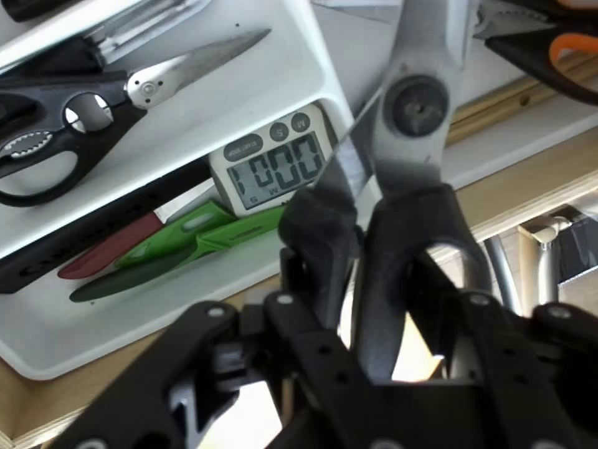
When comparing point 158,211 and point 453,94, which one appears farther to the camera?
point 158,211

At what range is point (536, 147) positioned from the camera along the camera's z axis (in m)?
0.301

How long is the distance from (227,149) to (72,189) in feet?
0.350

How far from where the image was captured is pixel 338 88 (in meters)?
0.263

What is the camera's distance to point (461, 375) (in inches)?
4.26

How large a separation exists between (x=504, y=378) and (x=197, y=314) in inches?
2.73

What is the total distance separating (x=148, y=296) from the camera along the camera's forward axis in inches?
12.95

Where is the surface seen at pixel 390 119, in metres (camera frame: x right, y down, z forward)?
(0.030, -0.034, 0.152)

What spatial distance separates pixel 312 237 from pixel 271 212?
167mm

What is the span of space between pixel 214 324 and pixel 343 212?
6.5 centimetres

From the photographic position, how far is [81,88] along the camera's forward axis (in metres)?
0.252

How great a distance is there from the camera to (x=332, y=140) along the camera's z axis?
12.06 inches

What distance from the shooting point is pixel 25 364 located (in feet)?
1.007

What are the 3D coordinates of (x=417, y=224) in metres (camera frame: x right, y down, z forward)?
(0.040, 0.000, 0.158)

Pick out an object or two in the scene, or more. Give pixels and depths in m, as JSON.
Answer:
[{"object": "white timer", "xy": [271, 159], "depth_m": 0.304}]

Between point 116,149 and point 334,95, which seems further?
point 116,149

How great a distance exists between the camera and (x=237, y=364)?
117 mm

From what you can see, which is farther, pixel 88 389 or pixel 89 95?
pixel 88 389
